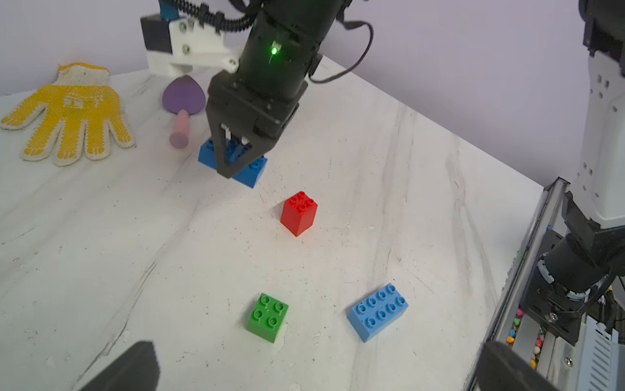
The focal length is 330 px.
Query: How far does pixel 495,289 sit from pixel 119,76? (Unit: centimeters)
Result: Around 70.7 centimetres.
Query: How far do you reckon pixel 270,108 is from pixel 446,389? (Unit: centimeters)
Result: Around 31.8 centimetres.
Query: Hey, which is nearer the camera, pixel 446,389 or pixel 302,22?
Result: Pixel 302,22.
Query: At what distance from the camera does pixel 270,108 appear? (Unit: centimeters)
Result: Around 26.8 centimetres.
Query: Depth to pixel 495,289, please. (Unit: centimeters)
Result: Around 45.1 centimetres.
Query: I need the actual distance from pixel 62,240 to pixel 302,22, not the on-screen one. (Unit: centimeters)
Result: Around 33.8 centimetres.
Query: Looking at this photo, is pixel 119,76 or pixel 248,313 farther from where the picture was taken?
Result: Pixel 119,76.
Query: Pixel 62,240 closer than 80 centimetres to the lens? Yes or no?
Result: Yes.
